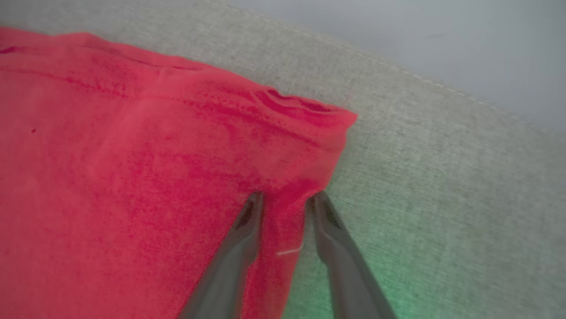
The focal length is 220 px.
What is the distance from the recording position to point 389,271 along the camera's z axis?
96mm

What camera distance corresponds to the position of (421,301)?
100 millimetres

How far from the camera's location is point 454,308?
0.100 m

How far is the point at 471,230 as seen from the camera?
0.339 feet

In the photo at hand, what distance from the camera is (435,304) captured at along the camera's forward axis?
0.100 meters

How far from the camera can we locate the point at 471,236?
10.3 centimetres

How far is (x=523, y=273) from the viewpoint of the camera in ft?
0.335
